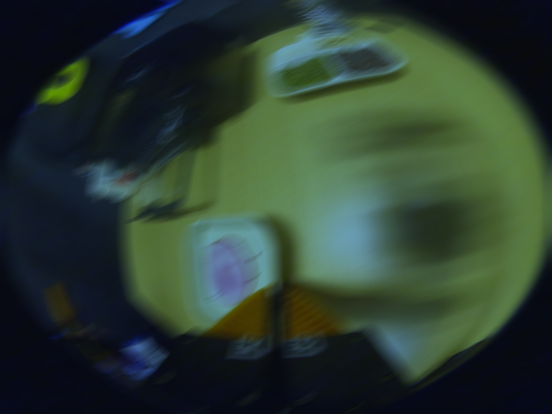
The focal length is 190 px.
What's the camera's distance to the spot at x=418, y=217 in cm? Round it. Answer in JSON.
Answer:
{"result_cm": 10}
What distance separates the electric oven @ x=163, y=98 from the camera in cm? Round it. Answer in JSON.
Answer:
{"result_cm": 15}
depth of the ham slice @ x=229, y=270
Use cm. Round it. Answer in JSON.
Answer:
{"result_cm": 18}
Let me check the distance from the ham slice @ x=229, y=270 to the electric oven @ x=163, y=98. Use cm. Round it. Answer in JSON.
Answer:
{"result_cm": 25}
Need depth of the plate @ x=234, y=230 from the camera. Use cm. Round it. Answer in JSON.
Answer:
{"result_cm": 18}
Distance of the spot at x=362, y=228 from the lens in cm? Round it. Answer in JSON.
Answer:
{"result_cm": 13}
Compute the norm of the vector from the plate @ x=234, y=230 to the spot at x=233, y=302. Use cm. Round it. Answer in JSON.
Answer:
{"result_cm": 9}
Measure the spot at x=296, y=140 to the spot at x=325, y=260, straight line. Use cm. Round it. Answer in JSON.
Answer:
{"result_cm": 13}
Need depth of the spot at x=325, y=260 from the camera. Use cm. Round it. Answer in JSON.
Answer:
{"result_cm": 14}
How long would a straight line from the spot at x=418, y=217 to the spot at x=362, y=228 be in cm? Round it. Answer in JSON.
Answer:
{"result_cm": 5}
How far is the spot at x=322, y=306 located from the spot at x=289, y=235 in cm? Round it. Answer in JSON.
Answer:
{"result_cm": 8}
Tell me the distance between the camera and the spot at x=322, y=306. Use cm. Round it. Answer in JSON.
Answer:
{"result_cm": 14}
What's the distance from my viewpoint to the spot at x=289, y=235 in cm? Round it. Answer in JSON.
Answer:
{"result_cm": 16}
